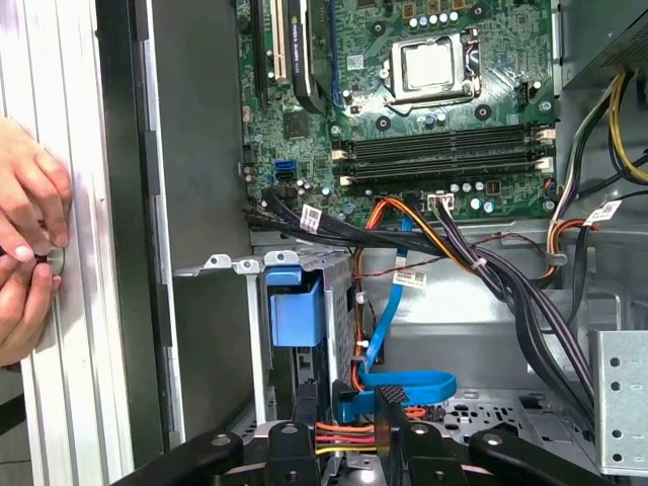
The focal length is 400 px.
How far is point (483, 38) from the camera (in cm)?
29.9
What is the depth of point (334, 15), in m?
0.32
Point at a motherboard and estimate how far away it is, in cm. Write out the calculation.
Location: (375, 98)
Opposite edges: (242, 112), (555, 112)
Size in pixels = 555 − 242 = 313 px
Real size ≈ 24.4 cm
Depth = focal length × real size / size in pixels = 400 × 24.4 / 313 = 31.2 cm
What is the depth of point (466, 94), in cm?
30.2
